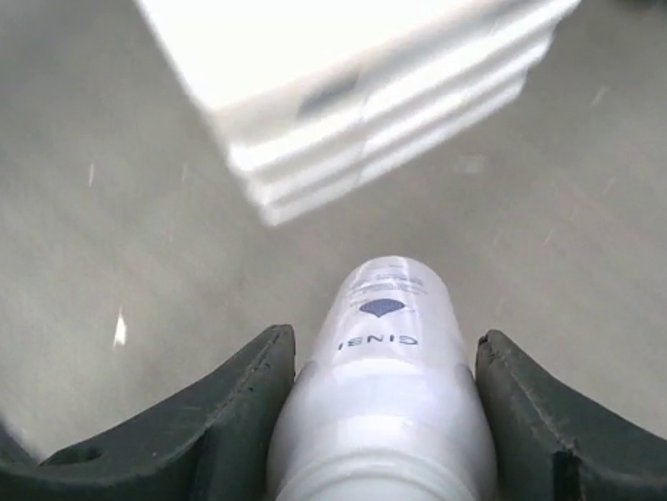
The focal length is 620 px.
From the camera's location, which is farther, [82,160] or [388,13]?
[82,160]

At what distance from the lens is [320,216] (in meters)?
0.480

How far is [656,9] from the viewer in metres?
0.503

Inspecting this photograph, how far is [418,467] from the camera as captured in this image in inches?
3.63

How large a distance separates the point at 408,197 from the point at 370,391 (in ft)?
1.255

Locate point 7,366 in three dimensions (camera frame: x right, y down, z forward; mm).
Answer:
(-233, 84, 467)

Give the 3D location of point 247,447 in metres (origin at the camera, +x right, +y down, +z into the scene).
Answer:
(-0.013, 0.031, 0.097)

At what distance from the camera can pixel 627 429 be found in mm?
79

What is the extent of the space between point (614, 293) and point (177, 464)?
1.511 feet

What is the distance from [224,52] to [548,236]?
0.299m

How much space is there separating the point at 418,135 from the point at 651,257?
20.9 centimetres

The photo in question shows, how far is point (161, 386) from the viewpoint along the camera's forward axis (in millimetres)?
463

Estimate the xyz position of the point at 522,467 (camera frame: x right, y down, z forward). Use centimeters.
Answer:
(2.8, 3.1, 8.7)

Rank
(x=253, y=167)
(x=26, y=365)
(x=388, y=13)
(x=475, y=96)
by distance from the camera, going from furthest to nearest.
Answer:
1. (x=26, y=365)
2. (x=475, y=96)
3. (x=253, y=167)
4. (x=388, y=13)

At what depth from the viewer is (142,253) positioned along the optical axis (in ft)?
1.570

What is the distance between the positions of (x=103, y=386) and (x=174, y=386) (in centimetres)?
5.0

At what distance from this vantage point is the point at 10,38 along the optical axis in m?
0.508

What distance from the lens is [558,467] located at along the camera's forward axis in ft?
0.226

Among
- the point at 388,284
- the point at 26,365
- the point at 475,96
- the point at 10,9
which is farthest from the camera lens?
the point at 10,9

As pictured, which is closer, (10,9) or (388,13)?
(388,13)

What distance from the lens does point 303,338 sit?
1.527ft

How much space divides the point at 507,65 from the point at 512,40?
45 millimetres

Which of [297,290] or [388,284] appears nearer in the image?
[388,284]
